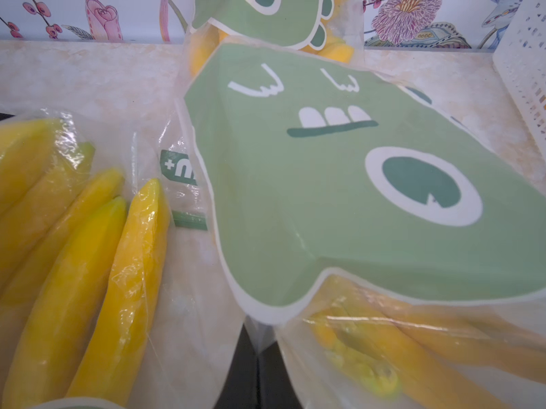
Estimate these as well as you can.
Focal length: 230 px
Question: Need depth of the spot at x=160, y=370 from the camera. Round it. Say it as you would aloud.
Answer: Seven inches.

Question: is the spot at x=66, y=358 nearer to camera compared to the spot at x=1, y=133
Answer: No.

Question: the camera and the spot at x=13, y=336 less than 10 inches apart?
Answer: Yes.

